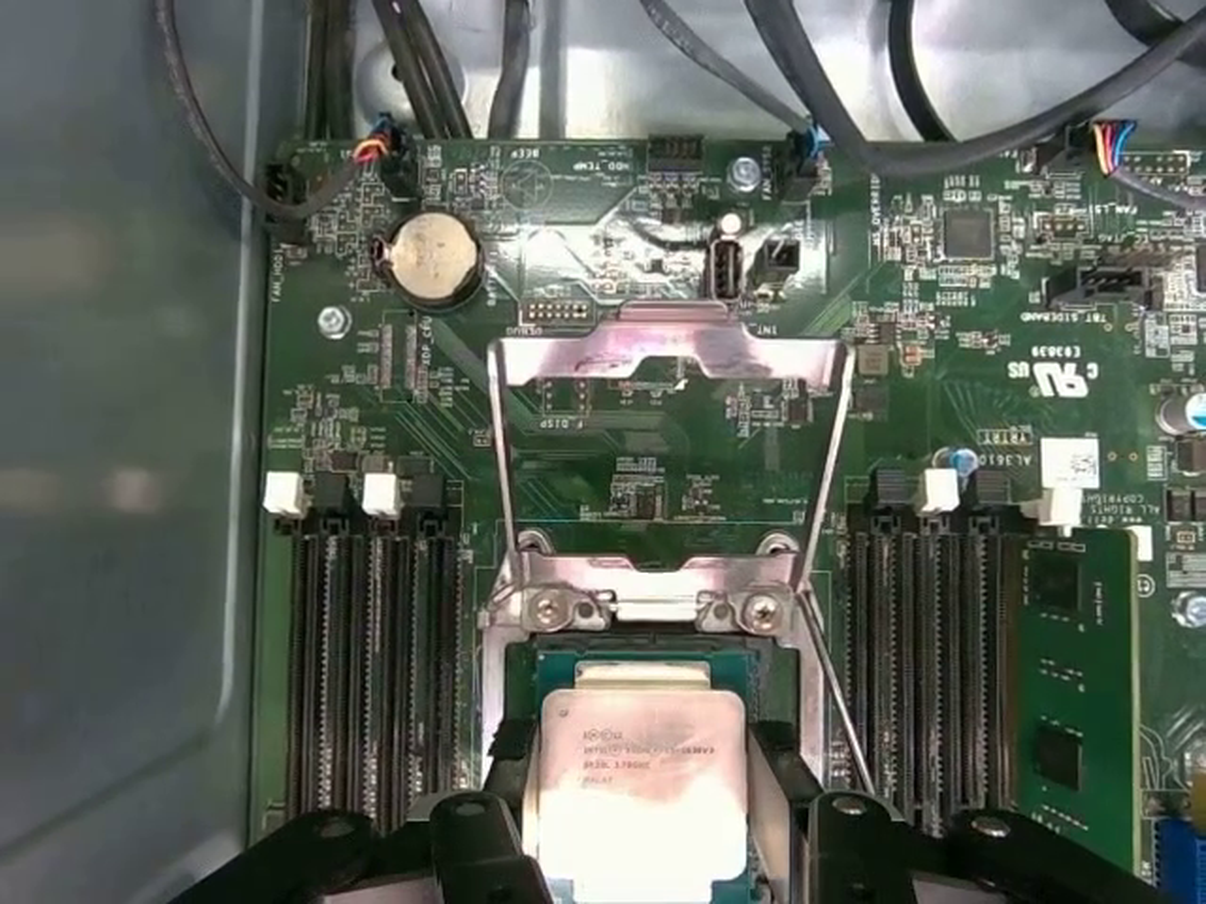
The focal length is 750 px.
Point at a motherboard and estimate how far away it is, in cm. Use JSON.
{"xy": [961, 428], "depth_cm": 16.9}
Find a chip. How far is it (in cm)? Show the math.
Position in the image: (965, 226)
Edges: (969, 209), (969, 258)
Size in pixels = 258 - 209 = 49 px
True size ≈ 1.2 cm
Depth = focal length * true size / size in pixels = 750 * 1.2 / 49 = 18.4 cm
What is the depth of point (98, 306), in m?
0.120
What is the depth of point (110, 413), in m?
0.124
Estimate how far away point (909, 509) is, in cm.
15.9
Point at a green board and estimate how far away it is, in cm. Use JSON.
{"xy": [660, 466], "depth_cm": 17.0}
